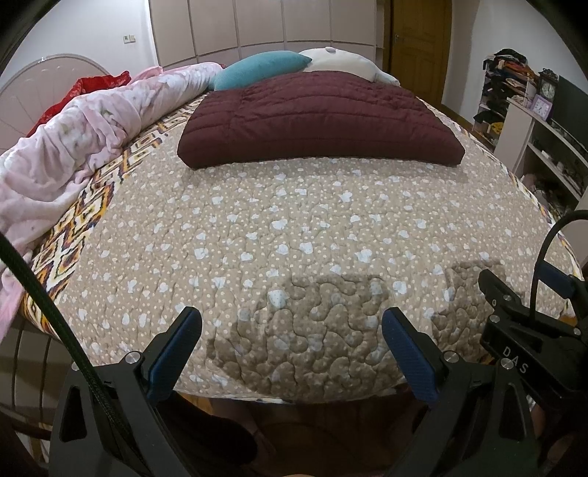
Checking: how far is the teal pillow near column 257, row 69 from the maroon quilted garment near column 316, row 117 (inches)? Leave out the unit.
25.9
Checking: how far is pixel column 152, row 317 from the cream pillow near column 341, row 62 (inches)? Leave out the unit.
41.1
Checking: how far is pixel column 318, row 311 from pixel column 396, row 77 (inches)? Leave out the unit.
120.4
